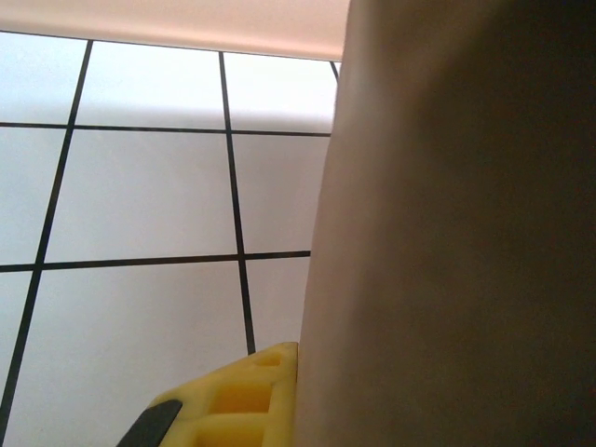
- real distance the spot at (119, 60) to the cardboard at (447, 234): 12.1 inches
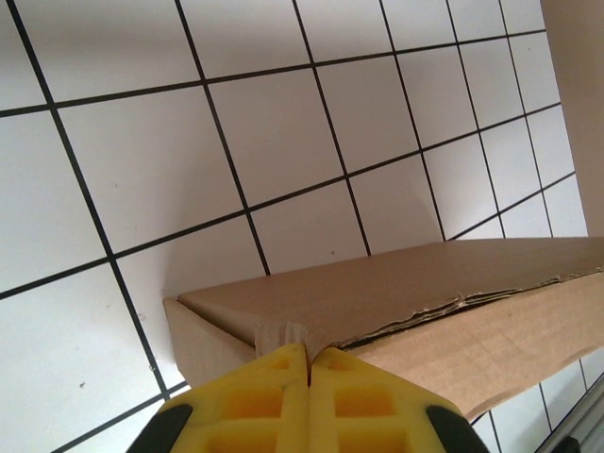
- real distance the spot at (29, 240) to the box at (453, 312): 9.3 inches
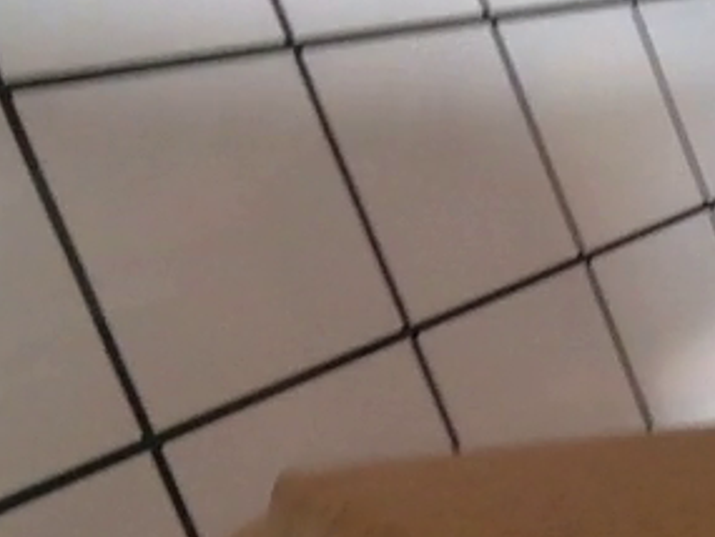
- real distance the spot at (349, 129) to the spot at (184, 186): 2.7 inches
